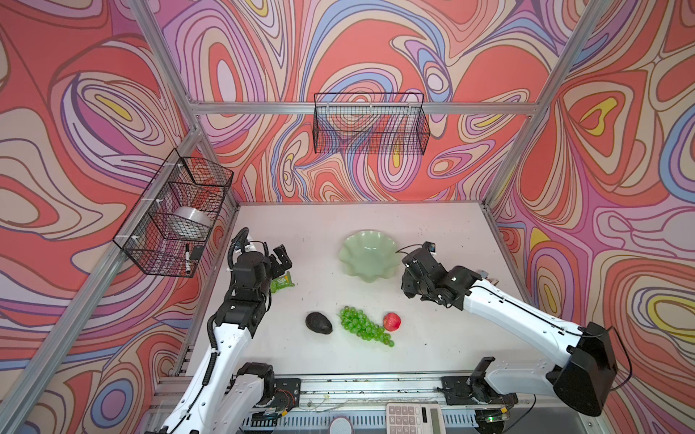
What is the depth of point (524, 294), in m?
1.006
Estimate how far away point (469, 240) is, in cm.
111.5
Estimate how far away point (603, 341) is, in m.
0.419
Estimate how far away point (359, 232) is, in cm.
107.6
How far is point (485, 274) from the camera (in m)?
0.982
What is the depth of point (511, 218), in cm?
111.4
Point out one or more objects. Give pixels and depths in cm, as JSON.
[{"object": "green grape bunch", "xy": [354, 320], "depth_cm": 82.7}, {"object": "red apple", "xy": [391, 321], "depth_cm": 83.4}]
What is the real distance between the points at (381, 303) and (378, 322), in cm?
6.7
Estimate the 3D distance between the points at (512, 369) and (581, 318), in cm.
37.0
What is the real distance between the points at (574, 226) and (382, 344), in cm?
67.7
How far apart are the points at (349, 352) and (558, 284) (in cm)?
70.8
